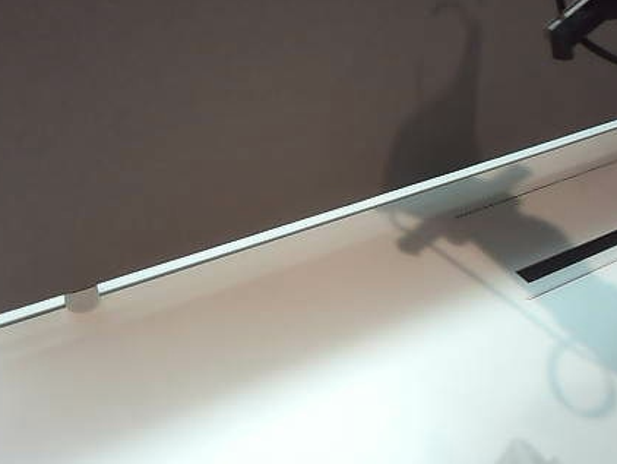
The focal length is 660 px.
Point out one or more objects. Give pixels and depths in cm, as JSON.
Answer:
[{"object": "white desk", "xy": [279, 414], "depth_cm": 42.2}]

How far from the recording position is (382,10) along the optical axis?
443 mm

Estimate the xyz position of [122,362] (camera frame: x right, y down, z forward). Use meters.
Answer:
(-0.125, 0.087, 0.445)

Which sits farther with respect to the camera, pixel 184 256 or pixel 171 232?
pixel 184 256

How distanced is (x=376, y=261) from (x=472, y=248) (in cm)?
8.8

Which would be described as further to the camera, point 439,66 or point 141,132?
point 439,66

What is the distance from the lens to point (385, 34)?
1.500ft

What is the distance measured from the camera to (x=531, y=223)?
1.960ft

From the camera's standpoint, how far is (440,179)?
640 millimetres

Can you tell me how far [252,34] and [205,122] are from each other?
0.062 meters

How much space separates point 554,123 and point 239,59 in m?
0.364

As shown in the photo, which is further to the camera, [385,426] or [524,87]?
[524,87]

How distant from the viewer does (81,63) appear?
35.7 cm

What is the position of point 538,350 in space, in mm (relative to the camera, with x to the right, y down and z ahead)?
(168, 87, 481)

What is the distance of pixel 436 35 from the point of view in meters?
0.484

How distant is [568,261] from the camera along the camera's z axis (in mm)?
561

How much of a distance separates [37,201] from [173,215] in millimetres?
92

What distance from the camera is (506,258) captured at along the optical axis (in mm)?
559
